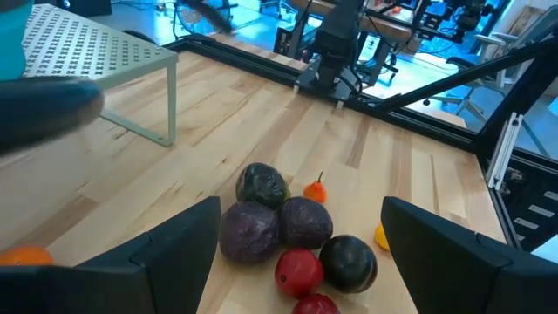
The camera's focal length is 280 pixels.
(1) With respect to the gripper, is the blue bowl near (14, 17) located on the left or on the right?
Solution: left
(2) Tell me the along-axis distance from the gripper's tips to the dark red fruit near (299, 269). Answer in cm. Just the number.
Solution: 11.5
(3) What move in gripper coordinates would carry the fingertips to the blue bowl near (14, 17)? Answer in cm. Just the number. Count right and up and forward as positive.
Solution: [-18.6, 8.0, 10.8]
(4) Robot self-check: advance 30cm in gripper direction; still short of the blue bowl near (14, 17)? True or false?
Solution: False
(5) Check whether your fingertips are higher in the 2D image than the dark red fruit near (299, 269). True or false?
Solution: True
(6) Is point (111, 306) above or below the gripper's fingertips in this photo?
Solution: Below
